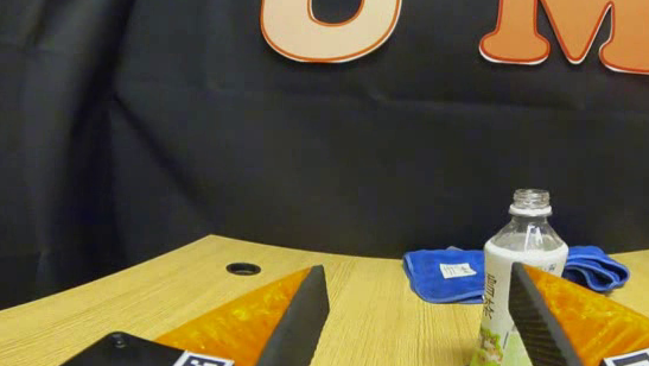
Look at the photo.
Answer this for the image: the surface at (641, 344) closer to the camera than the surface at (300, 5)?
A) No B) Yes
B
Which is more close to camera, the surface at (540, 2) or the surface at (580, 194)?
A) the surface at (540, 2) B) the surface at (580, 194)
A
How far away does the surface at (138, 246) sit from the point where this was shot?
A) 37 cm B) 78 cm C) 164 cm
B
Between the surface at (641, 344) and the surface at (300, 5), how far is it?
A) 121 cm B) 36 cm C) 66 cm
C
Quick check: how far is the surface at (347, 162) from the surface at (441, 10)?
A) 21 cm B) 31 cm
B
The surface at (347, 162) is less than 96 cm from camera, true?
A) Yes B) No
A
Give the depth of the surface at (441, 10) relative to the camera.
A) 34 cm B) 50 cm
B
